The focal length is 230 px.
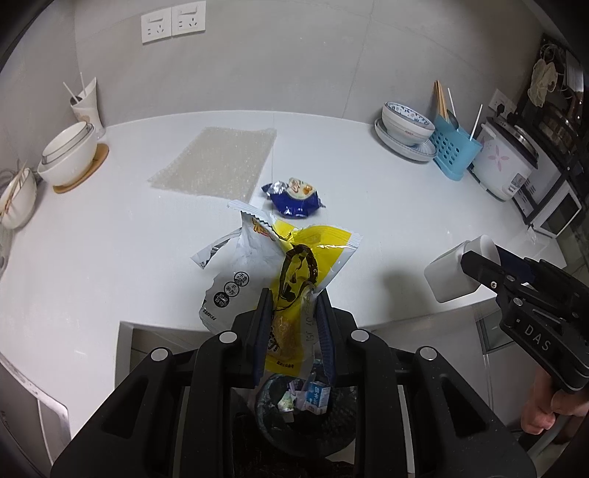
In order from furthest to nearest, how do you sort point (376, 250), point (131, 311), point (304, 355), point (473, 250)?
point (376, 250), point (131, 311), point (473, 250), point (304, 355)

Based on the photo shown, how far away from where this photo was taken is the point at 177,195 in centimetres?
32.9

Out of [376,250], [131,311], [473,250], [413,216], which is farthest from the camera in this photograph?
[413,216]

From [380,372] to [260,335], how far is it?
4.5 centimetres

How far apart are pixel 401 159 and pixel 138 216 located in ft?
1.86

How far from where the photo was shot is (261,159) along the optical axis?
40.1 cm

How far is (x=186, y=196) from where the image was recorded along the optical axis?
1.084 ft

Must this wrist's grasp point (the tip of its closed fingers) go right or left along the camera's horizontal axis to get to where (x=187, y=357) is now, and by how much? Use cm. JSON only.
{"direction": "left", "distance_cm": 3.9}

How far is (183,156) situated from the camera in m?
0.39

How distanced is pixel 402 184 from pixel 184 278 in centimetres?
43.6

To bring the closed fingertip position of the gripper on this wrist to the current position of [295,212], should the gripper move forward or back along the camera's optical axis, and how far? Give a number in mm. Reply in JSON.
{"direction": "forward", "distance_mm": 185}

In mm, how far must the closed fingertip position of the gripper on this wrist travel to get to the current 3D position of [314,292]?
30

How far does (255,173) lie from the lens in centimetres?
37.6

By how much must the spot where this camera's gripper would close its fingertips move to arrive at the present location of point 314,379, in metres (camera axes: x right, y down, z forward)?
(0.068, 0.397, 0.480)

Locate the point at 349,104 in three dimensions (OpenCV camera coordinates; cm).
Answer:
(15.7, -37.4, 52.4)

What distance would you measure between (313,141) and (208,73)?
12.66 inches

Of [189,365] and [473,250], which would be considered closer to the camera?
[189,365]

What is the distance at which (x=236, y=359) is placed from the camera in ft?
0.23

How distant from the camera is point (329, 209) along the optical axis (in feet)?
1.15

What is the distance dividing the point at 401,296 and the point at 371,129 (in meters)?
0.49

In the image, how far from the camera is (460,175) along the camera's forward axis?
18.94 inches

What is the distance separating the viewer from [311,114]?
0.55 metres

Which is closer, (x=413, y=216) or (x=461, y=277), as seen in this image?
(x=461, y=277)

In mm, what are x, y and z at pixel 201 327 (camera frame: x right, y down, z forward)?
(-102, 97, 227)

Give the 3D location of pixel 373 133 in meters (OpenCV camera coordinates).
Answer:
(0.224, -0.298, 0.543)

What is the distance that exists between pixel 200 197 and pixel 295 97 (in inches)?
15.03

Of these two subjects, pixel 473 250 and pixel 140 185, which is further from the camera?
pixel 140 185
